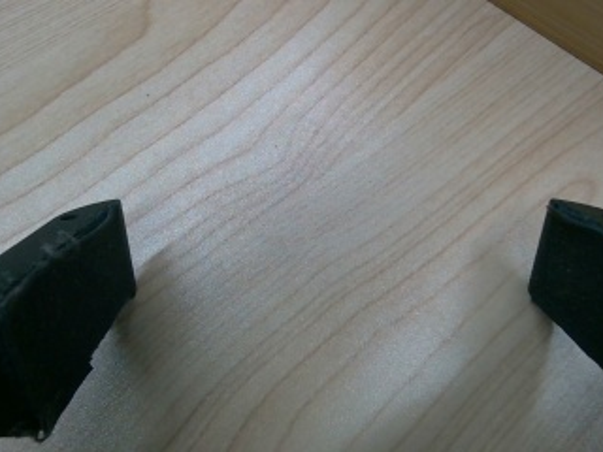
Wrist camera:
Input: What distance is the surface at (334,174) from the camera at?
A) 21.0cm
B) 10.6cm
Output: B) 10.6cm
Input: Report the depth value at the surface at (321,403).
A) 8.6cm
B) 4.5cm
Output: A) 8.6cm
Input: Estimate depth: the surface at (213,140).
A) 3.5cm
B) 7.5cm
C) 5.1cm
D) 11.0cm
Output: D) 11.0cm
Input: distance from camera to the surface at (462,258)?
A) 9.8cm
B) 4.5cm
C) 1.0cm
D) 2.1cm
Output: A) 9.8cm
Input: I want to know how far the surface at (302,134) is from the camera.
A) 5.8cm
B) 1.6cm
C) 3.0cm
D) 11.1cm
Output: D) 11.1cm
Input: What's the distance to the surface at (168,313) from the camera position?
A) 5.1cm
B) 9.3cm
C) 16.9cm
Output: B) 9.3cm
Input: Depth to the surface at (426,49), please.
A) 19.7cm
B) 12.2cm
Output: B) 12.2cm
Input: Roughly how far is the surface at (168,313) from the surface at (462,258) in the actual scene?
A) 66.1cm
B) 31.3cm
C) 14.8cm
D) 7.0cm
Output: D) 7.0cm
